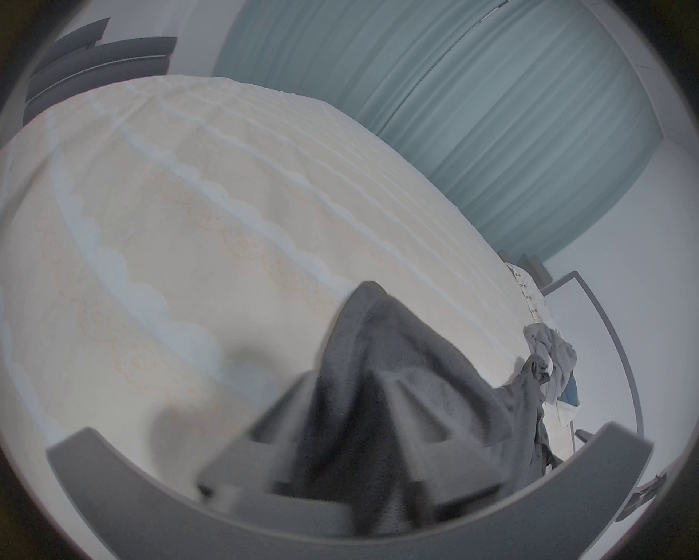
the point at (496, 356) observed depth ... 207 mm.
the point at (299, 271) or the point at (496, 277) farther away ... The point at (496, 277).
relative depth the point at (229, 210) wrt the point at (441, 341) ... -40 mm.
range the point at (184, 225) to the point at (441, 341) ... 193 mm.
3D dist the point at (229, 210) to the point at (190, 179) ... 41 mm.
